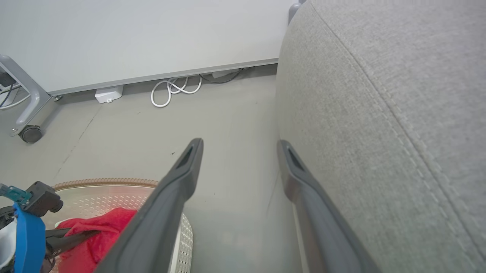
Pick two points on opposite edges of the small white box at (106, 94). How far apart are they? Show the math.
True size ≈ 9.9 cm
Edge pixels: (95, 96), (122, 92)
Apparent size = sqrt((122 - 95)^2 + (96 - 92)^2) = 27 px
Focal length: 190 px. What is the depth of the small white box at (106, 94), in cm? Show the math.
Depth = focal length * true size / apparent size = 190 * 9.9 / 27 = 69.7 cm
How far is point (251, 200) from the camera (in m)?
0.42
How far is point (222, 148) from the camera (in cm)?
51.6
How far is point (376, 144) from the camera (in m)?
0.11
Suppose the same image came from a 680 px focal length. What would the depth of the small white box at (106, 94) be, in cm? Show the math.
Depth = focal length * true size / apparent size = 680 * 9.9 / 27 = 249.3 cm
